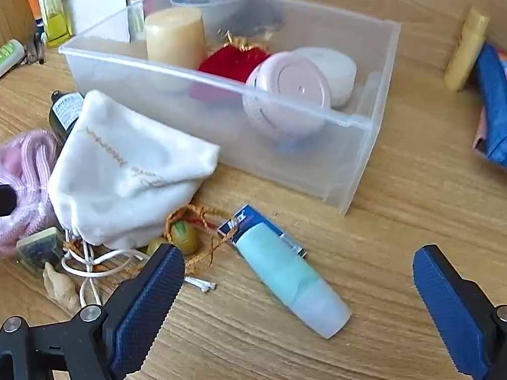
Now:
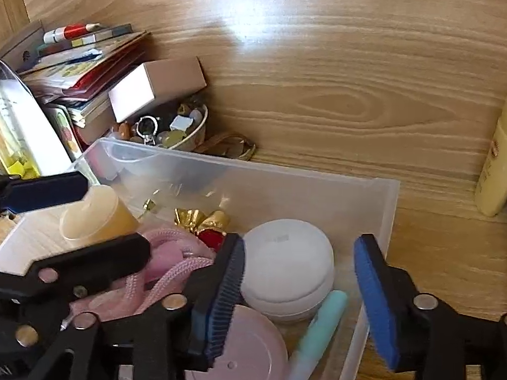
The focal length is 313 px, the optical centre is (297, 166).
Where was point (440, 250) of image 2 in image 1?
[418, 98]
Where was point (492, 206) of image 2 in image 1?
[456, 81]
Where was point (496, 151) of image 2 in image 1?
[460, 42]
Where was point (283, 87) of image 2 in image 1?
out of view
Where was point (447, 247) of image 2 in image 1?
[423, 97]
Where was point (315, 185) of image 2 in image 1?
[347, 20]
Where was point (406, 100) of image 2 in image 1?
[401, 3]
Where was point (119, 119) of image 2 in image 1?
out of view
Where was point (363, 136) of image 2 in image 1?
hidden
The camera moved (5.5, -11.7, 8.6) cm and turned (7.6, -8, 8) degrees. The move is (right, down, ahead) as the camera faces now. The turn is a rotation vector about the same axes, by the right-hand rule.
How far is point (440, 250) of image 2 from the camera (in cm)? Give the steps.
Match in image 1: (418, 98)
Lens distortion: too large to triangulate
Depth ≈ 21.4 cm
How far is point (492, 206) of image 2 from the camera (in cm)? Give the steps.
Match in image 1: (456, 81)
Lens distortion: too large to triangulate
Depth ≈ 21.9 cm
